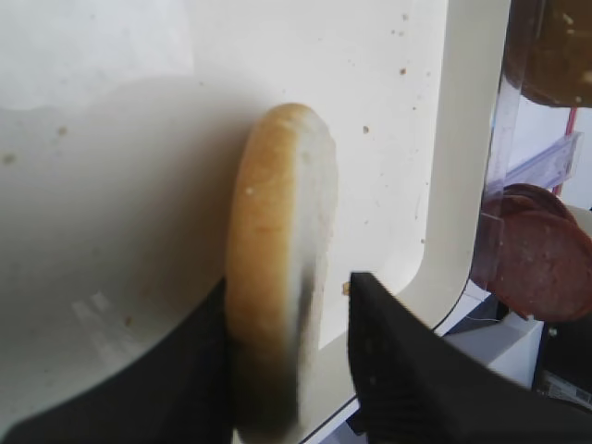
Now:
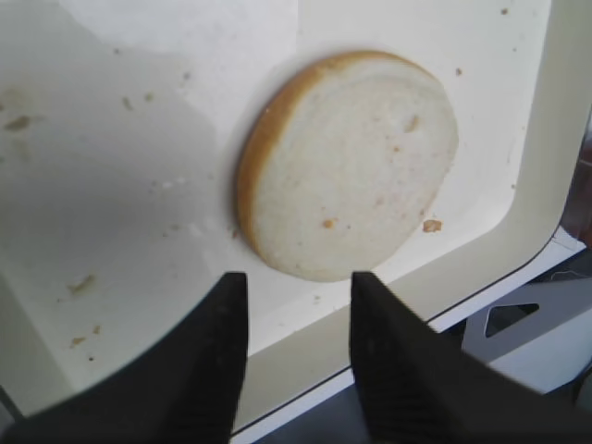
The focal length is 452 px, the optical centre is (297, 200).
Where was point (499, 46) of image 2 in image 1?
[400, 105]
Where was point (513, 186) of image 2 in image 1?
[423, 241]
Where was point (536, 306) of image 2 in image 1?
hidden
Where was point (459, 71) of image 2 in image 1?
[366, 129]
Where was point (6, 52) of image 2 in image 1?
out of view
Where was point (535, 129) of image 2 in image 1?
[437, 185]
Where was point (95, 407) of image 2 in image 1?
on the gripper
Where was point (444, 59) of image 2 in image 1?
[350, 117]
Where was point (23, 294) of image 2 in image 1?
out of view
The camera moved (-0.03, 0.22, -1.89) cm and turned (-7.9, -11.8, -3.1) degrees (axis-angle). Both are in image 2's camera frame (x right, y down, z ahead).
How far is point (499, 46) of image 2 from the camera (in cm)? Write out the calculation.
Match in image 1: (400, 105)
Lens distortion: small
Corrected for the turn = (400, 105) rotated by (7.9, 11.8, 3.1) degrees = (519, 37)
Parallax in x = 519 − 499 = 20 px
Pixels from centre = 519 − 297 = 222 px
Depth = (focal length × move right − pixels from centre × move ahead) ÷ parallax = (452 × (-0.03) − 222 × (-1.89)) ÷ 20 = (-13.56 − (-419.58)) ÷ 20 = 406.02 ÷ 20 = 20.3 cm
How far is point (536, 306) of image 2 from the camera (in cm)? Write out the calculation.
Match in image 1: hidden, so can't triangulate
Estimated depth ≈ 41.0 cm
